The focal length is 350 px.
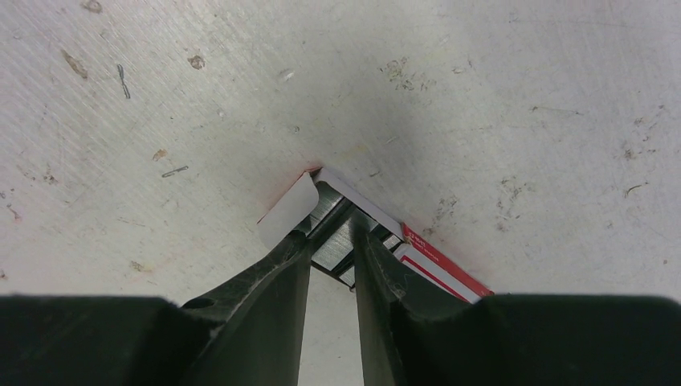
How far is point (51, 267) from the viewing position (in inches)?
6.85

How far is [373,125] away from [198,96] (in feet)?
0.226

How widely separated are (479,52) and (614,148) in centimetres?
7.5

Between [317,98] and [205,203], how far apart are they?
7.0cm

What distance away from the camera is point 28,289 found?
181 millimetres

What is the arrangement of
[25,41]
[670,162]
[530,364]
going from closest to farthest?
[530,364], [25,41], [670,162]

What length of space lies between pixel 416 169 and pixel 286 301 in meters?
0.088

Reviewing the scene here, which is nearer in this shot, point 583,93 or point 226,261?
point 583,93

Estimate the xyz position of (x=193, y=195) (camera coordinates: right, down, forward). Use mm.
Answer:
(-64, 1, 155)

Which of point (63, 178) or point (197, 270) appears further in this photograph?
point (197, 270)

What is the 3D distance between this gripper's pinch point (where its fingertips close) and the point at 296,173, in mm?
30

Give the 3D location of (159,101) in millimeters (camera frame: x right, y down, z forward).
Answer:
(-69, -35, 134)

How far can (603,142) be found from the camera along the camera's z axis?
0.144 metres

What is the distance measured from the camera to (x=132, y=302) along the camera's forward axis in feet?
0.108

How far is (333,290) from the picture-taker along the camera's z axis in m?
0.184

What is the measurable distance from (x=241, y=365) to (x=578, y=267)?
0.186 m

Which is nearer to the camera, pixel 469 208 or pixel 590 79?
pixel 590 79

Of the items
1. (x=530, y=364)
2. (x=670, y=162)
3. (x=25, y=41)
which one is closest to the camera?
(x=530, y=364)

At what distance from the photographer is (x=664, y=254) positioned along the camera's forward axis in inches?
6.86

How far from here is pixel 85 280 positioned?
0.178 metres

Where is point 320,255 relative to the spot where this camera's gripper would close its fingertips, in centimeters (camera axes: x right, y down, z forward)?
(-0.4, 0.9, 0.4)

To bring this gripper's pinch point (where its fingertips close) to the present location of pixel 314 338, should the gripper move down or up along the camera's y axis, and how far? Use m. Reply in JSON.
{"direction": "down", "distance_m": 0.067}

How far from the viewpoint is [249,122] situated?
0.455 feet

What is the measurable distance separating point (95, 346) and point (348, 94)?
118mm

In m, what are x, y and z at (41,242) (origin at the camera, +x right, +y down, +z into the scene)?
(-0.143, 0.024, 0.166)

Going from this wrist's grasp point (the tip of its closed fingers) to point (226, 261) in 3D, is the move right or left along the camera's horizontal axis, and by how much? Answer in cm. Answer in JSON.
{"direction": "left", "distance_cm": 5.2}

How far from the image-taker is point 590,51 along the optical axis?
0.127 metres
